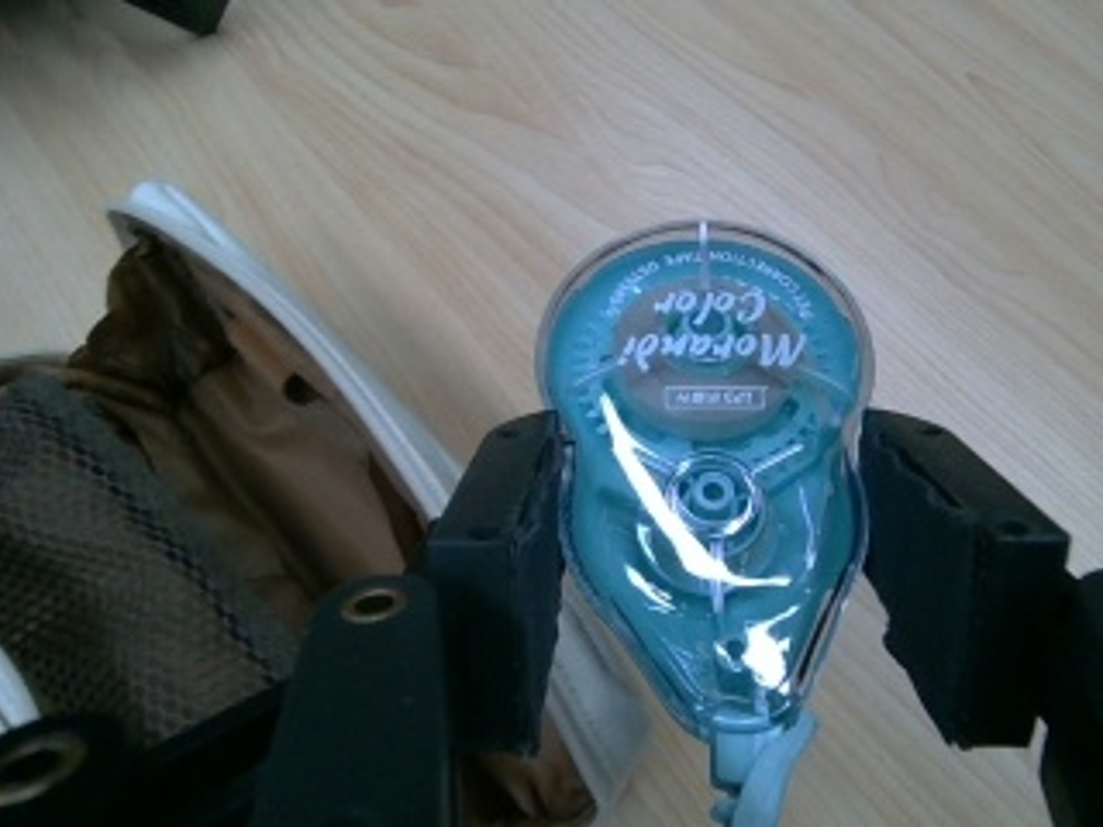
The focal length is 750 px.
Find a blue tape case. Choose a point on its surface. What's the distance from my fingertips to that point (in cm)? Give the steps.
Where the fingertips would meet: pixel (706, 456), depth ≈ 11.2 cm
Blue tape case: pixel (701, 466), depth ≈ 8.6 cm
Ahead = object depth − fingertip depth = 8.6 − 11.2 = -2.6 cm
Right of the fingertips ≈ -0.3 cm
Down from the fingertips ≈ 0.0 cm
Straight-line distance = √(ahead² + right² + down²) = √((-2.6)² + (-0.3)² + 0.0²) = 2.6 cm
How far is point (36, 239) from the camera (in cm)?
31.4
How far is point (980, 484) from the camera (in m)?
0.077
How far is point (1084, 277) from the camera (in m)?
0.290
